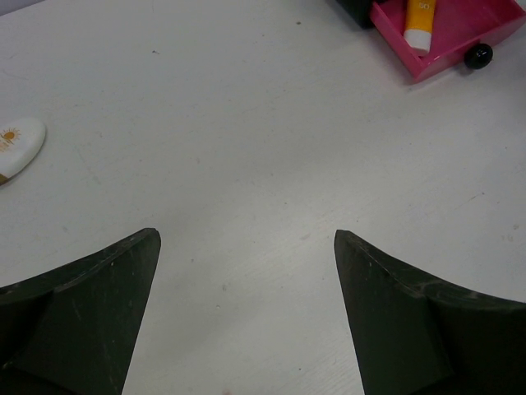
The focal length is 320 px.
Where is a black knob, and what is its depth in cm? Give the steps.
Location: (477, 58)
Edge pixels: (472, 48), (485, 65)
Span in pixels = sqrt((485 - 472)**2 + (65 - 48)**2) = 21 px
Physical span ~ 2.7 cm
Distance from the camera = focal length * physical span / span in pixels = 320 * 2.7 / 21 = 41.1 cm
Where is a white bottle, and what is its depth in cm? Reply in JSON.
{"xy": [22, 136], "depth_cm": 37.7}
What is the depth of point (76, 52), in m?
0.44
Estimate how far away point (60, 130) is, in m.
0.40
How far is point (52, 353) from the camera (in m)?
0.07
